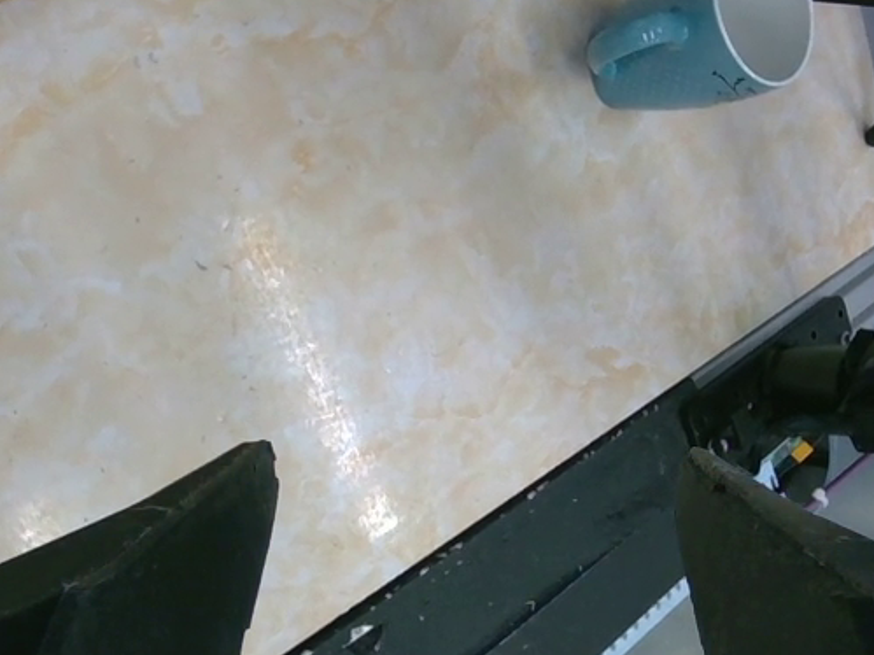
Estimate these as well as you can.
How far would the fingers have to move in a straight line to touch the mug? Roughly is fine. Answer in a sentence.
The gap is 307 mm.

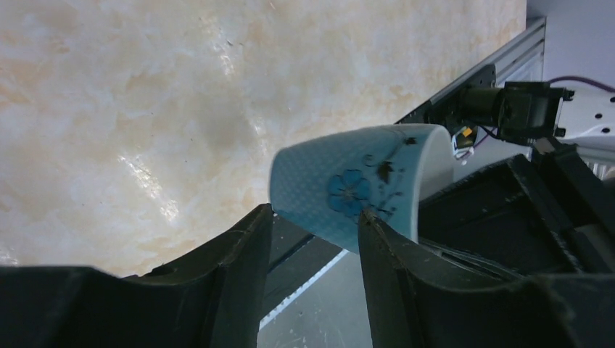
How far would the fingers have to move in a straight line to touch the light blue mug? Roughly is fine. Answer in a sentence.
The gap is 40 mm.

